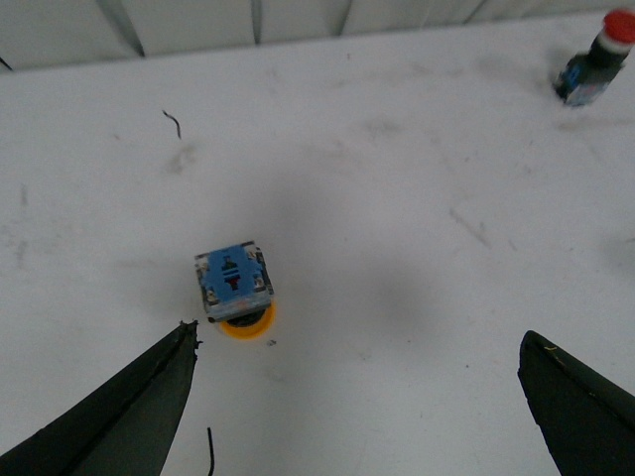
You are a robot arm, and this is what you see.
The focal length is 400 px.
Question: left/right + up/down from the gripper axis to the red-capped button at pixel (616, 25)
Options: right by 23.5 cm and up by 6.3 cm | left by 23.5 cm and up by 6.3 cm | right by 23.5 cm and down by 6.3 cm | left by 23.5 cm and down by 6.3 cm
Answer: right by 23.5 cm and up by 6.3 cm

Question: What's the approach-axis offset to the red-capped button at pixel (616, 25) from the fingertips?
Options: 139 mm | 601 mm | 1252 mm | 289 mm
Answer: 289 mm

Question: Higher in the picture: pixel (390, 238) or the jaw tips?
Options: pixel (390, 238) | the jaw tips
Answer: pixel (390, 238)

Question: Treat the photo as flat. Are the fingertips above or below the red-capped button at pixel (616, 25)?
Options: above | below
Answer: below

